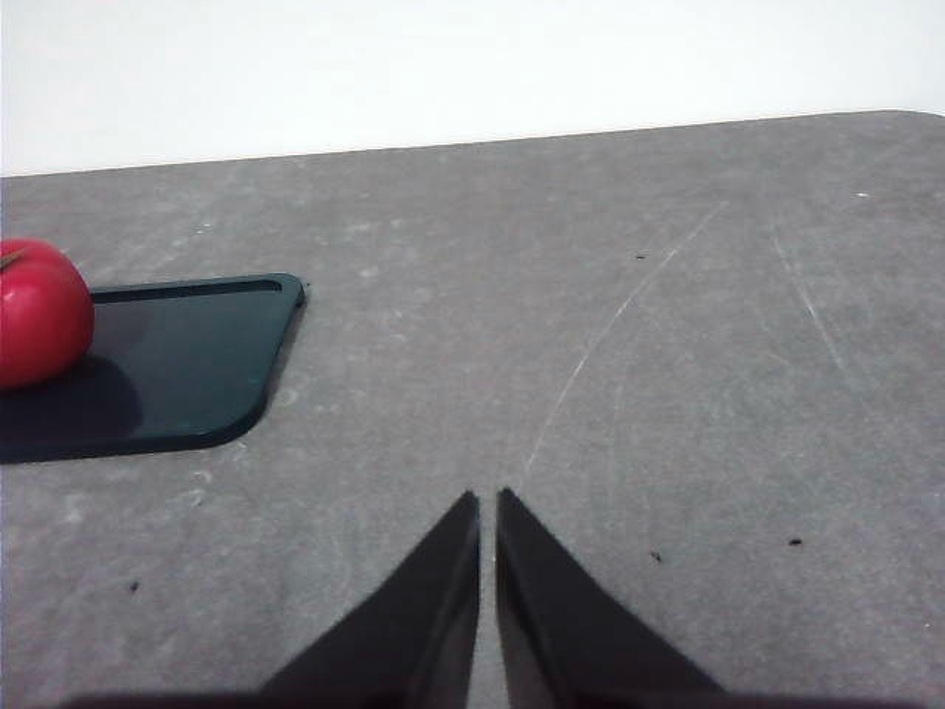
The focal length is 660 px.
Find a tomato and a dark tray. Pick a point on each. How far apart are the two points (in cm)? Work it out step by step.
Tomato: at (47, 313), depth ≈ 33.5 cm
Dark tray: at (172, 377), depth ≈ 35.6 cm
Gap in the image plane ≈ 6.1 cm
Depth gap = 35.6 − 33.5 = 2.1 cm
Straight-line distance = √(gap in the image plane² + depth gap²) = √(6.1² + 2.1²) = 6.5 cm
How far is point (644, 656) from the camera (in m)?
0.072
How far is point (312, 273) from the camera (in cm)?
45.6
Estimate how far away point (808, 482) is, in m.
0.272
